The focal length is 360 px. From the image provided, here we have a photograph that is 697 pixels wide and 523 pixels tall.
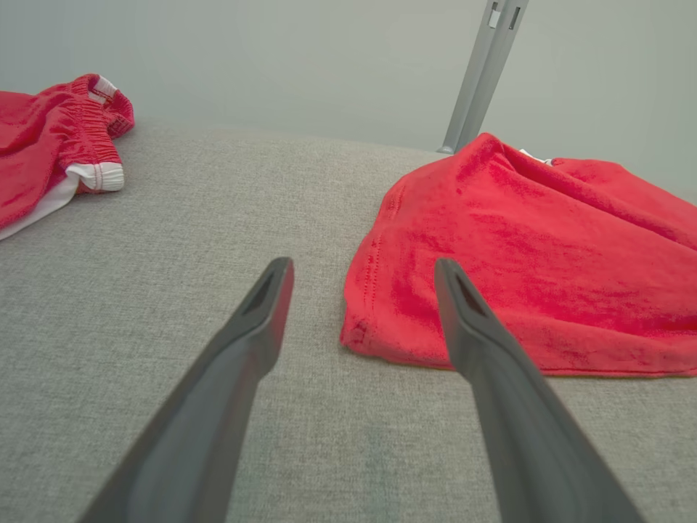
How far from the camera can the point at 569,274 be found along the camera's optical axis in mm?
208

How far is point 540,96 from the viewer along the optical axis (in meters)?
0.67

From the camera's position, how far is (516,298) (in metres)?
0.20

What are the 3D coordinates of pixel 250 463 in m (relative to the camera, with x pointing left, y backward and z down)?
(0.038, -0.139, 0.078)

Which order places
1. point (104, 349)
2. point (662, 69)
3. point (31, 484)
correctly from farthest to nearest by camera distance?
point (662, 69)
point (104, 349)
point (31, 484)

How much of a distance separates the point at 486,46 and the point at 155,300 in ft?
2.19

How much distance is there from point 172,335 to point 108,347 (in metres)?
0.03

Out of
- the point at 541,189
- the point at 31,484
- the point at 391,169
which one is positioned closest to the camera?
the point at 31,484

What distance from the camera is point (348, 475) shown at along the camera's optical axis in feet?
0.47

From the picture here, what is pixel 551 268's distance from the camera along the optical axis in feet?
0.69

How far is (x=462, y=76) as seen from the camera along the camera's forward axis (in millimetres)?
641

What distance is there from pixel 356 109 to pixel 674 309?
590 millimetres

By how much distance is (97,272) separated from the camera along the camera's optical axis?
192 mm

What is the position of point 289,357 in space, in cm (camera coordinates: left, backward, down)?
(2.8, -17.1, 4.6)

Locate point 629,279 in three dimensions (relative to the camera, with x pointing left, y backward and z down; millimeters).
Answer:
(-165, -204, 11)

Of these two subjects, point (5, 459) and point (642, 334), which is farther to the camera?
point (642, 334)

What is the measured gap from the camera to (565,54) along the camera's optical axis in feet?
2.01

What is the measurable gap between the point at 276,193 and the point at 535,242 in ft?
0.59

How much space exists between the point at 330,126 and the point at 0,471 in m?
0.66

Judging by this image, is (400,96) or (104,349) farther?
(400,96)

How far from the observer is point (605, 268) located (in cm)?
20.8

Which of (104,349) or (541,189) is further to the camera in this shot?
(541,189)

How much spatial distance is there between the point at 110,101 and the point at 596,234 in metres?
0.43
